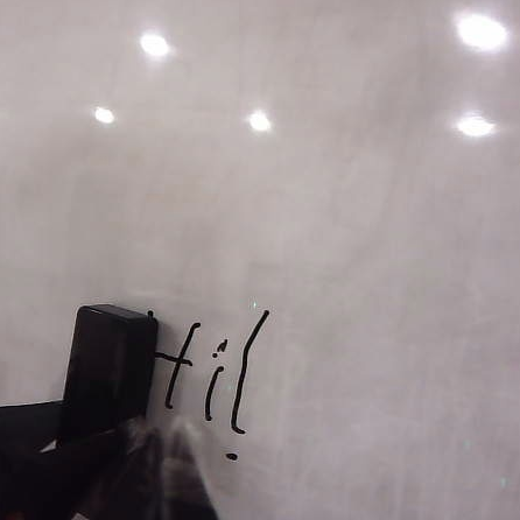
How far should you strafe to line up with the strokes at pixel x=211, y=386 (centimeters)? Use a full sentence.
For the fingers to line up with the strokes at pixel x=211, y=386, the hand should shift 1.2 centimeters right.

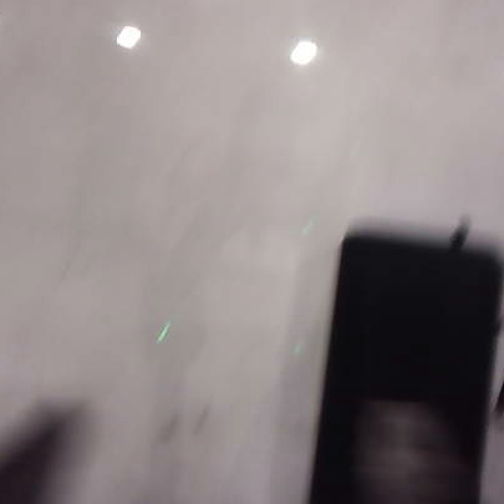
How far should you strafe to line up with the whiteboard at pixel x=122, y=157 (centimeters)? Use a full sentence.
For the fingers to line up with the whiteboard at pixel x=122, y=157, the hand should shift 5.5 centimeters left.

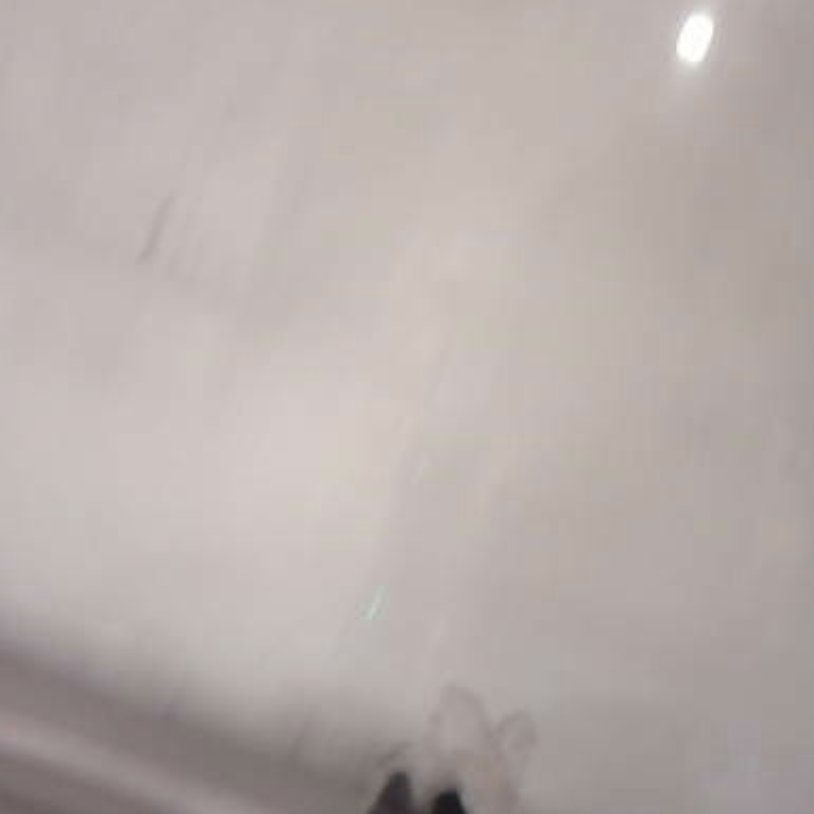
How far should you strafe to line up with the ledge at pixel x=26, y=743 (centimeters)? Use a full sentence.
For the fingers to line up with the ledge at pixel x=26, y=743, the hand should shift 17.8 centimeters left.

